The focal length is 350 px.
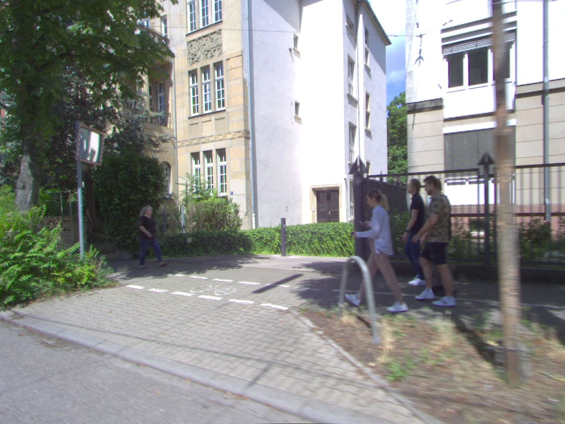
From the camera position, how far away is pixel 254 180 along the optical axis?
55.2 ft

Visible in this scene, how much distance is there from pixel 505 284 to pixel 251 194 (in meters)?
12.2

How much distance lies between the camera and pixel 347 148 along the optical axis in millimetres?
20380

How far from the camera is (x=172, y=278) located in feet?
25.8

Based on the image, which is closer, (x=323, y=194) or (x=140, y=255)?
(x=140, y=255)

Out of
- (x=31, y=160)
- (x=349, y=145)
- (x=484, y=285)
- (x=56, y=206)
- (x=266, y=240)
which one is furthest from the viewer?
(x=349, y=145)

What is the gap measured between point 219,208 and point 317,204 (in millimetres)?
7502

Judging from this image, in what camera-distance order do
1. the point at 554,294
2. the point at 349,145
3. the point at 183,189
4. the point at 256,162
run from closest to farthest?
the point at 554,294
the point at 256,162
the point at 183,189
the point at 349,145

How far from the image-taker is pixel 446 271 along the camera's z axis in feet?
15.6

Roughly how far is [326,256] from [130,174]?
8214 millimetres

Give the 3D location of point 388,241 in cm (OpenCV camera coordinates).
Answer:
(145, 39, 465)

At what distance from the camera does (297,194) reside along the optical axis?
20766 millimetres

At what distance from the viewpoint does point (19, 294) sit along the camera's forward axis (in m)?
6.33

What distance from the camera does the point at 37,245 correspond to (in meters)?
6.81

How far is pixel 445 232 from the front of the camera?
4.70m

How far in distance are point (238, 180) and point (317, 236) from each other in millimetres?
4721

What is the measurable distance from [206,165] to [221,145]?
1436 mm

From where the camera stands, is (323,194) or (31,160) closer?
(31,160)

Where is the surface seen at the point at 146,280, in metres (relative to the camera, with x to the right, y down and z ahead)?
(-3.07, 1.48, 7.93)

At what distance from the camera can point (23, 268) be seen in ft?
22.2

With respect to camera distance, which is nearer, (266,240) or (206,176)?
(266,240)

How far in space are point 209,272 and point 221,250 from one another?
4.05m

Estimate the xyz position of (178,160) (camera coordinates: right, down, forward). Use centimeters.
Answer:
(-548, -260, 1856)
